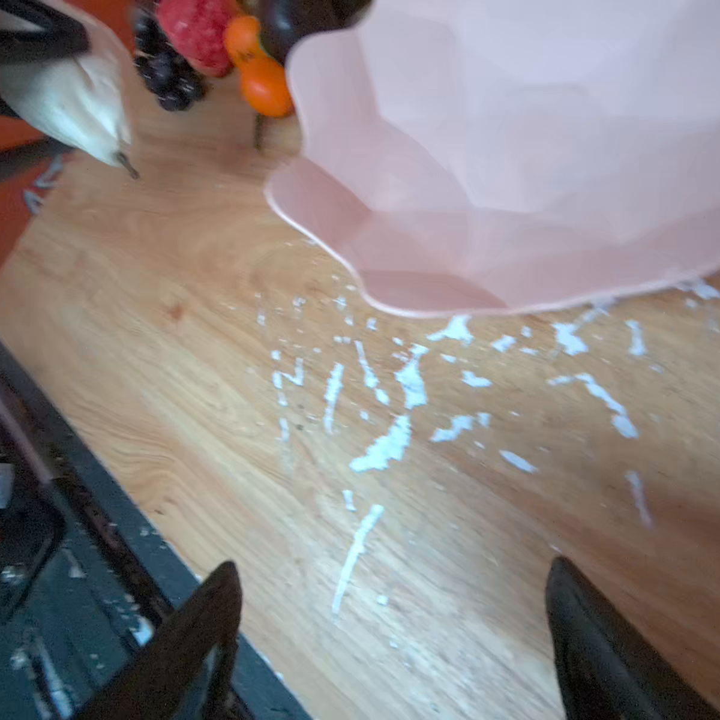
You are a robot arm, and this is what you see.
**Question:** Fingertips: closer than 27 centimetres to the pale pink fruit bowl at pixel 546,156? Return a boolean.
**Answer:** true

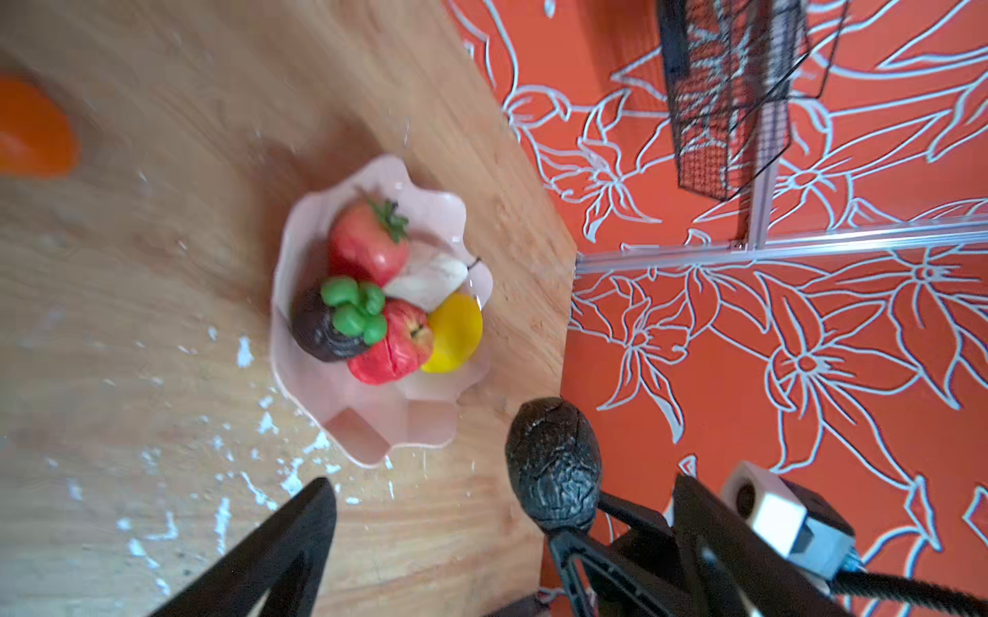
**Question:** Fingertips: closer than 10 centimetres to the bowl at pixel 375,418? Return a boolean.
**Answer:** false

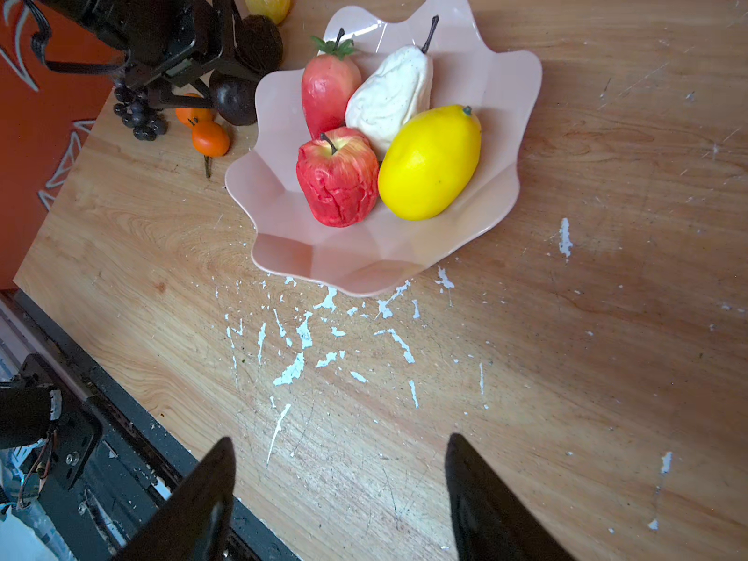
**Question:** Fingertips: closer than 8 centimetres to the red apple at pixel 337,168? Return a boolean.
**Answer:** false

